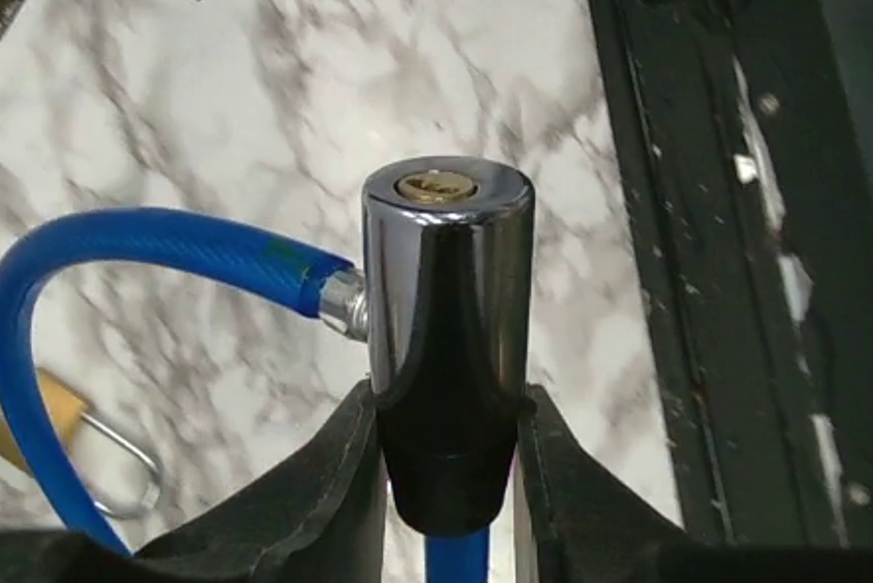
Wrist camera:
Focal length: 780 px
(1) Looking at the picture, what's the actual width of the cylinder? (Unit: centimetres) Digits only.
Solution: 2.3
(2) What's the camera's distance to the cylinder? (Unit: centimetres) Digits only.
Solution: 9.8
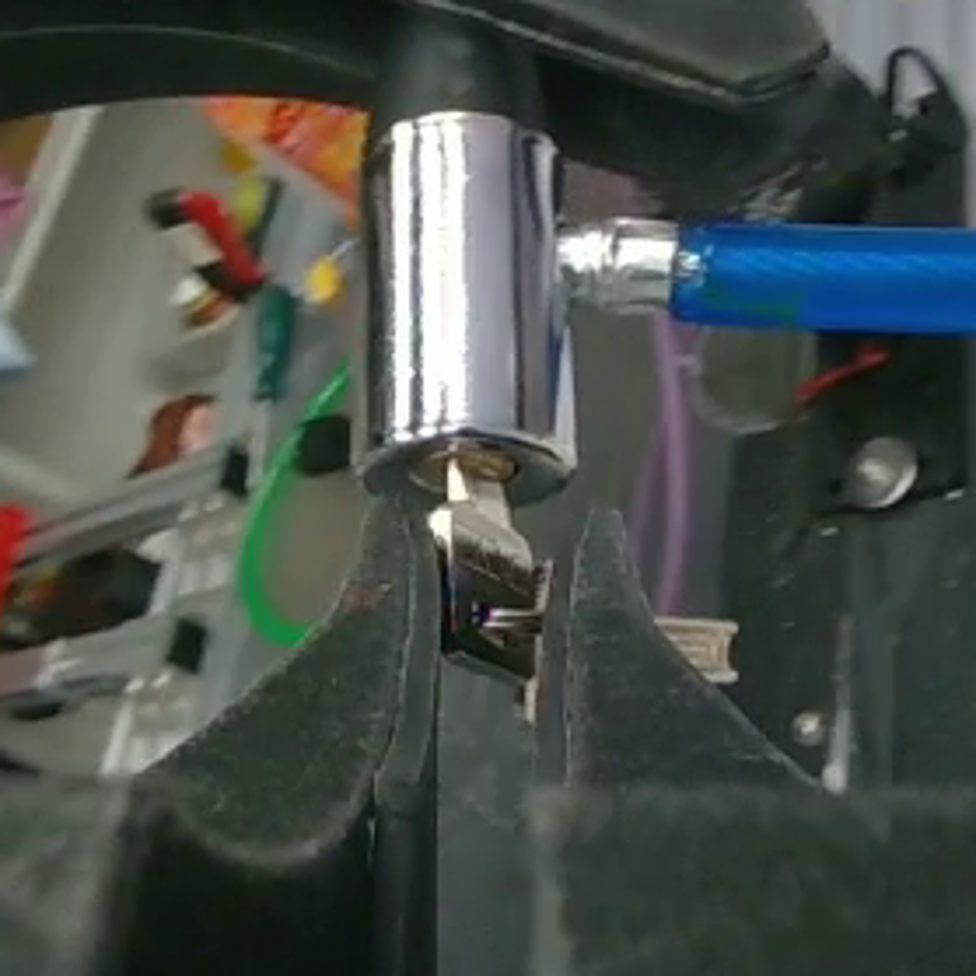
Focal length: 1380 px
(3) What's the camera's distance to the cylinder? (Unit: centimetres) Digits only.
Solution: 13.8
